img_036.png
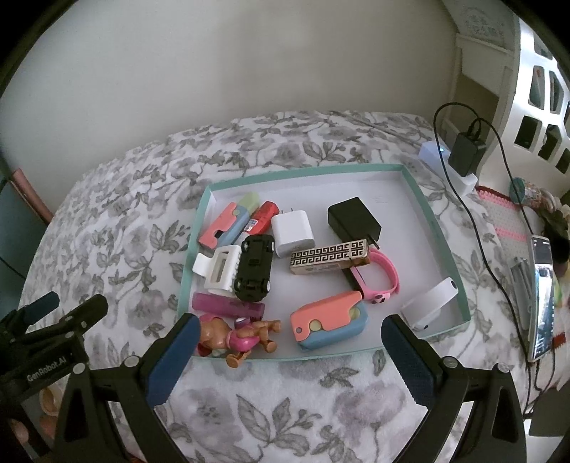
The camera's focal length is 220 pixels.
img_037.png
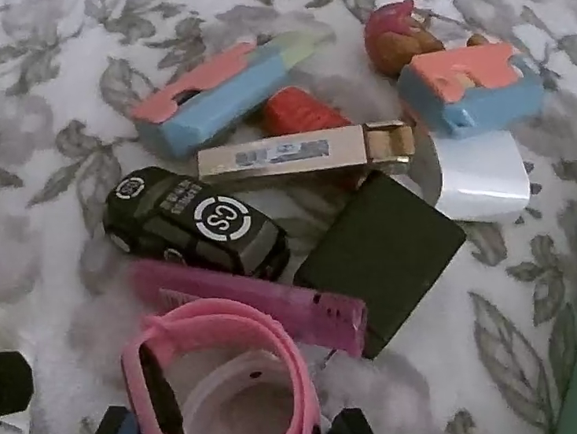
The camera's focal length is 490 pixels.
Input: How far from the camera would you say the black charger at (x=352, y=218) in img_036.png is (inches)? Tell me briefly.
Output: Somewhere near 8.9 inches.
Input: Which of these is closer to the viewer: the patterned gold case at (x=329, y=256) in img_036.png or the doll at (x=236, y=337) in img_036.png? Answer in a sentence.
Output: It looks like the doll is nearer.
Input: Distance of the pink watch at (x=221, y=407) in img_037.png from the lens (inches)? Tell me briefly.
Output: About 5.6 inches from the camera.
